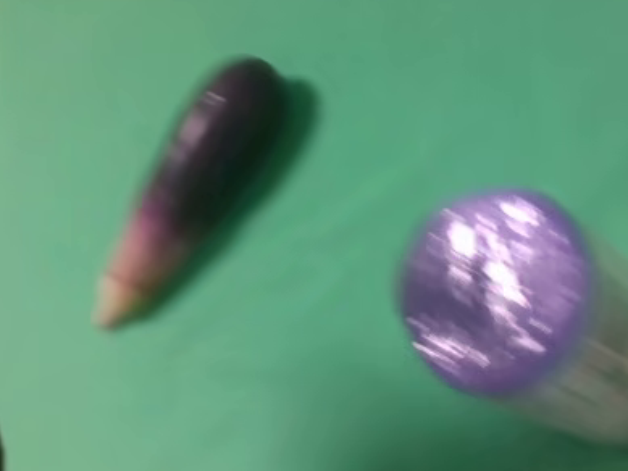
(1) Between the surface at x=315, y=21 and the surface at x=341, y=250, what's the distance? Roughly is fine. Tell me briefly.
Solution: My estimate is 14 centimeters.
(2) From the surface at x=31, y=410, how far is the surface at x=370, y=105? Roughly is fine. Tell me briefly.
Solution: They're about 27 centimeters apart.
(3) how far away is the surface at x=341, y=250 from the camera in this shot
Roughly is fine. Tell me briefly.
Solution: I'd estimate 47 centimeters.
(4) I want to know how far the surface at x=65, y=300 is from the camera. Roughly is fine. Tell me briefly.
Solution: The surface at x=65, y=300 sits about 59 centimeters away.
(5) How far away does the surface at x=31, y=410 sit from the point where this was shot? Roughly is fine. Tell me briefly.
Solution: Estimated at 58 centimeters.
